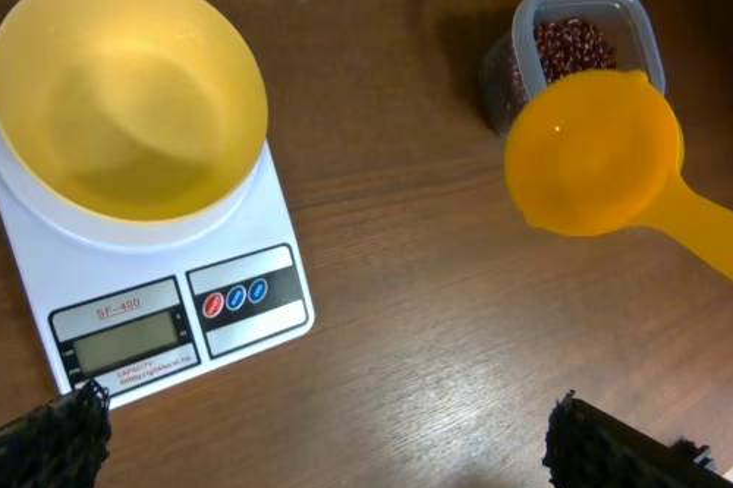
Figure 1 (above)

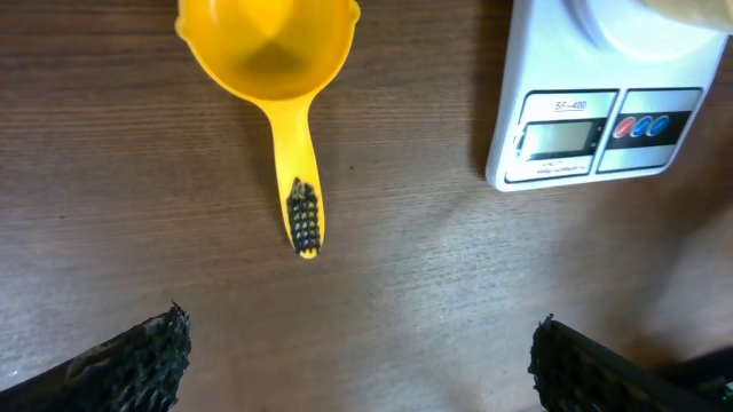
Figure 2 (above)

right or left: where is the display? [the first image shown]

Left

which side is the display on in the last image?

Right

